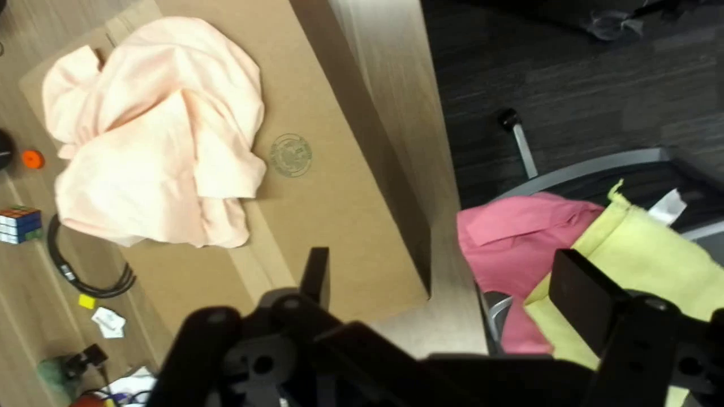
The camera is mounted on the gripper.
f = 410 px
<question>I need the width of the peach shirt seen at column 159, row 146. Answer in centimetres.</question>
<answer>I'd put it at 25.8 cm.</answer>
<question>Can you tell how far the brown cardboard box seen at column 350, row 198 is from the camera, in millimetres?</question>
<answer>Looks like 486 mm.</answer>
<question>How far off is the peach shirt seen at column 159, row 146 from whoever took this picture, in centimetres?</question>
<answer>43.8 cm.</answer>
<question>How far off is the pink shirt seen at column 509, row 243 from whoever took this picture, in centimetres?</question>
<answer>Approximately 42.5 cm.</answer>
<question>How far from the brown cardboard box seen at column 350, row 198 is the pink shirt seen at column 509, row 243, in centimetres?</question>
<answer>About 18.1 cm.</answer>
